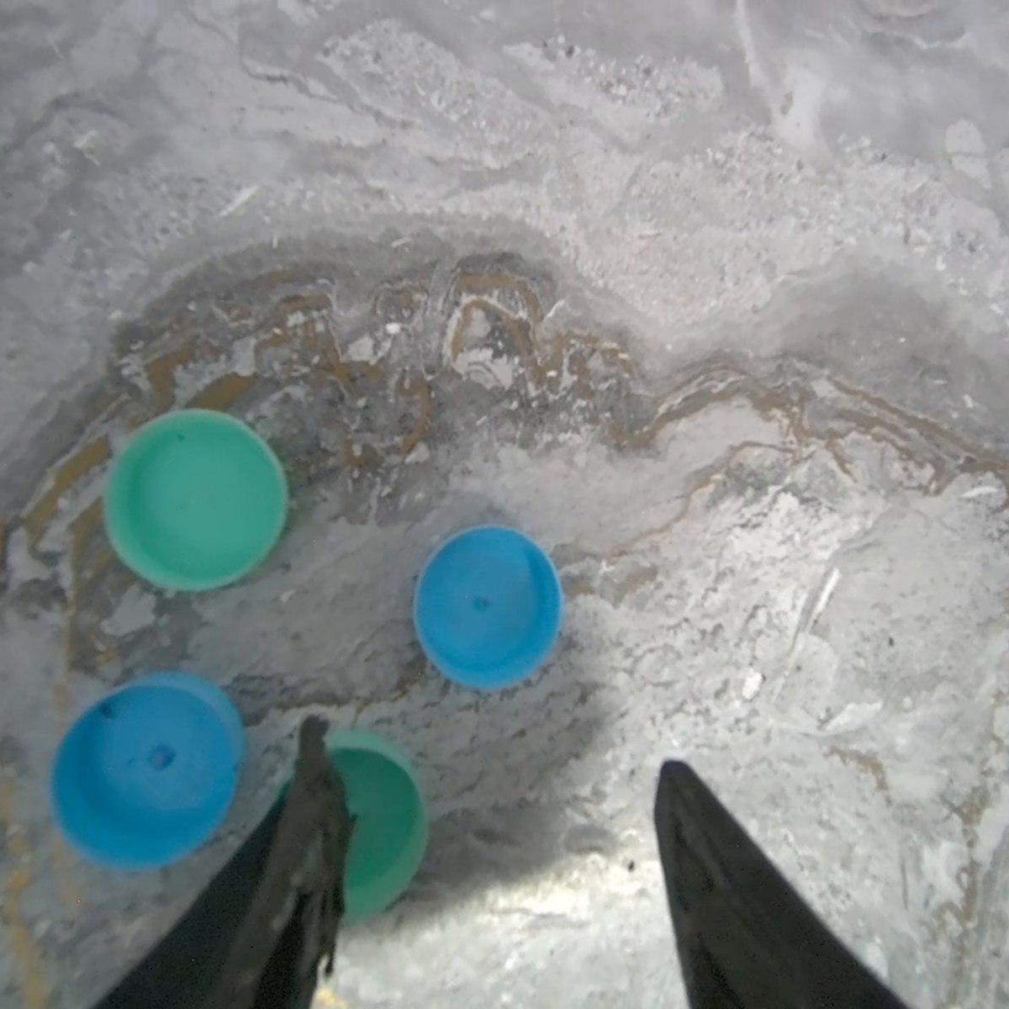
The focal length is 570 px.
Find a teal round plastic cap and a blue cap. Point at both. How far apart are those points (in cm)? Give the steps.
Teal round plastic cap: at (195, 499), depth ≈ 9.4 cm
Blue cap: at (150, 754), depth ≈ 8.9 cm
Offset in the image plane ≈ 3.8 cm
Depth offset = 9.4 - 8.9 = 0.5 cm
Distance = √(offset in the image plane² + depth offset²) = √(3.8² + 0.5²) = 3.8 cm
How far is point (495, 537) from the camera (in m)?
0.102
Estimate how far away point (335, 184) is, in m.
0.104
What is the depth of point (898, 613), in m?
0.126
